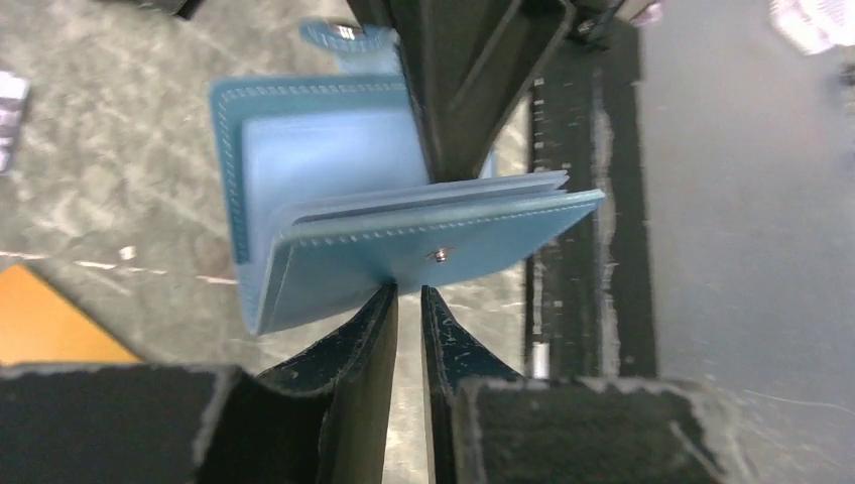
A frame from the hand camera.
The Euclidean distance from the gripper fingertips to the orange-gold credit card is 189 mm.
